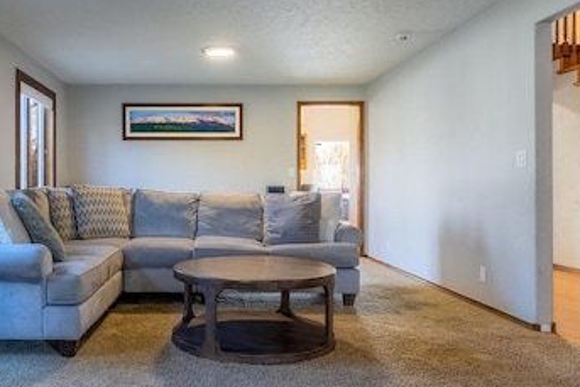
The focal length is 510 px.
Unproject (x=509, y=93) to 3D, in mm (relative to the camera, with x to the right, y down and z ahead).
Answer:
(1472, -689, 3838)

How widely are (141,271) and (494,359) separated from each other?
2.46m

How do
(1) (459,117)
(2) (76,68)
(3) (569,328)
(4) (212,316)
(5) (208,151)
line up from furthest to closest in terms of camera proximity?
(5) (208,151) > (2) (76,68) > (1) (459,117) > (3) (569,328) > (4) (212,316)

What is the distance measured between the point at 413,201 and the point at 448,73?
54.4 inches

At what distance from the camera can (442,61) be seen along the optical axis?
4.83 metres

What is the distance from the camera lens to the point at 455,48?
4.59 meters

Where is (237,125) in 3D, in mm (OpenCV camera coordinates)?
(-709, -882, 6610)

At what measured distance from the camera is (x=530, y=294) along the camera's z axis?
3.64m

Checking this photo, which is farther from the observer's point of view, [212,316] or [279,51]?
[279,51]

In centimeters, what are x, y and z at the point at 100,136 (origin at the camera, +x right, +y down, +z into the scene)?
(-247, -75, 629)

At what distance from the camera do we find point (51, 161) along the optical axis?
5622mm

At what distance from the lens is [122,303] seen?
12.8ft

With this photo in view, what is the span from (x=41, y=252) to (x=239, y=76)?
13.0 ft

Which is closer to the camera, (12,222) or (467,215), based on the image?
(12,222)

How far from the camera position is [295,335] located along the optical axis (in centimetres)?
311

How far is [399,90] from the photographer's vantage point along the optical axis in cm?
580

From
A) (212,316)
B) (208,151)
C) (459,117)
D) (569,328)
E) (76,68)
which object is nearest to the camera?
(212,316)

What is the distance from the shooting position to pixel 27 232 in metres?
2.97

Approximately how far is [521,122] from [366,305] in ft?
5.53

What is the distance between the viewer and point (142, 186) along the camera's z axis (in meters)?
6.38

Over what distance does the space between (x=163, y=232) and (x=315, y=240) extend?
137 cm

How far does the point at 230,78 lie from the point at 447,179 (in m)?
2.82

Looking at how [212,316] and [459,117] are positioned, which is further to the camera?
[459,117]
